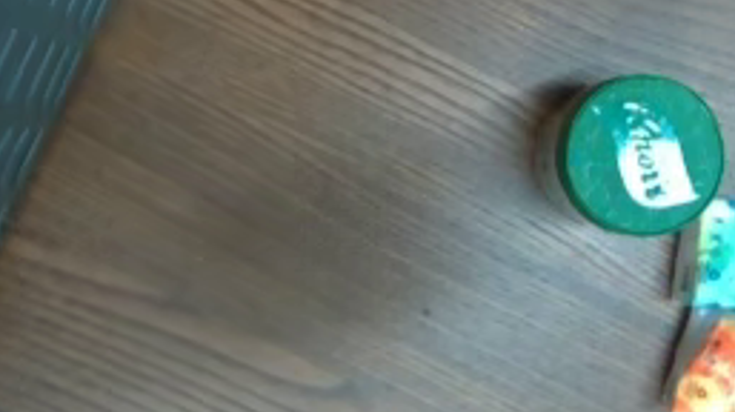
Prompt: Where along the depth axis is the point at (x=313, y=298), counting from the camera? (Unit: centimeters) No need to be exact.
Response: Around 46 centimeters.

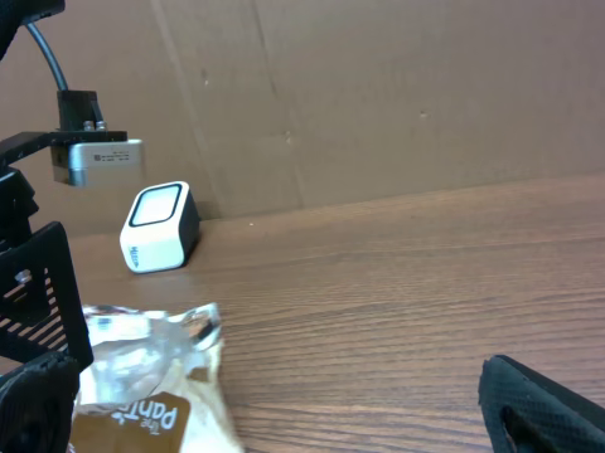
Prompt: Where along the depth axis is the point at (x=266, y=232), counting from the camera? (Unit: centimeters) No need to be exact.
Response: Around 61 centimeters.

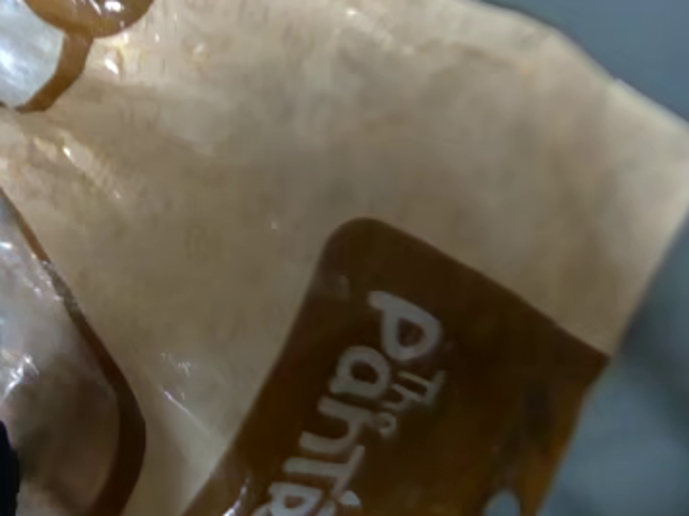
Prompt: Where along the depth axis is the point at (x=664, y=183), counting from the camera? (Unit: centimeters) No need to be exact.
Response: Around 12 centimeters.

